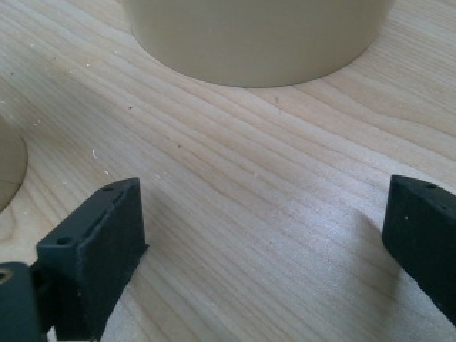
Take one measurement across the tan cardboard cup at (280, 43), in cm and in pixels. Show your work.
Real span ≈ 10.3 cm
Edges: (140, 43), (369, 43)
Span in pixels = 369 − 140 = 229 px
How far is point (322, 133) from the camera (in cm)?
12.2
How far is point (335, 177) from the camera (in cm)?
11.3
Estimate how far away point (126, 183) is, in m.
0.082
